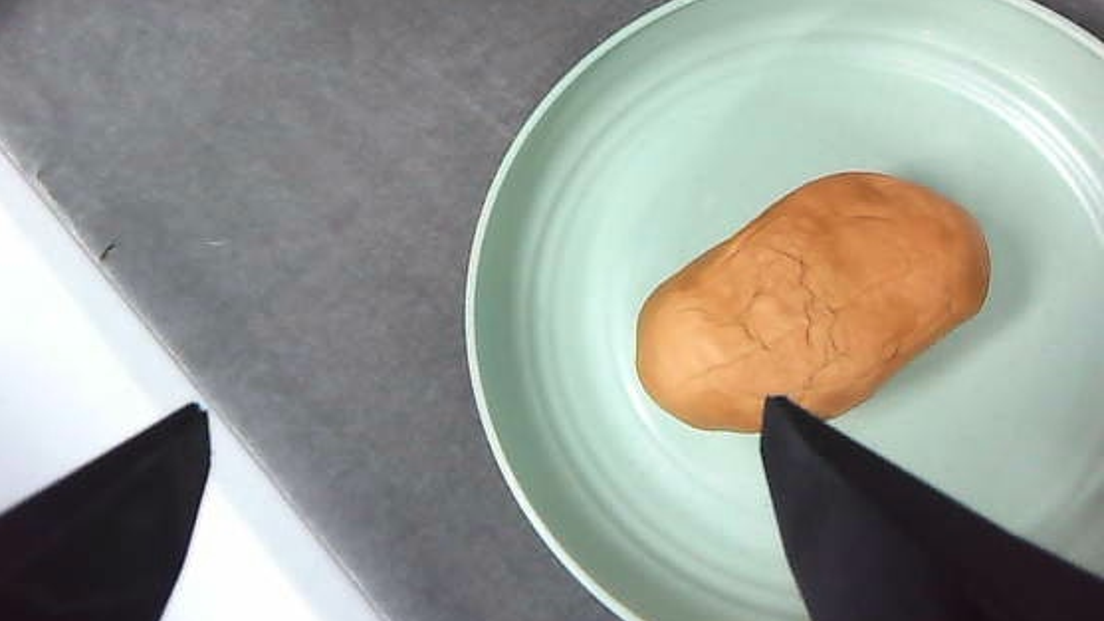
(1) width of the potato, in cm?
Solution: From the image, the width of the potato is estimated at 4.9cm.
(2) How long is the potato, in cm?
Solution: Along its longest axis, the potato measures 8.7cm.
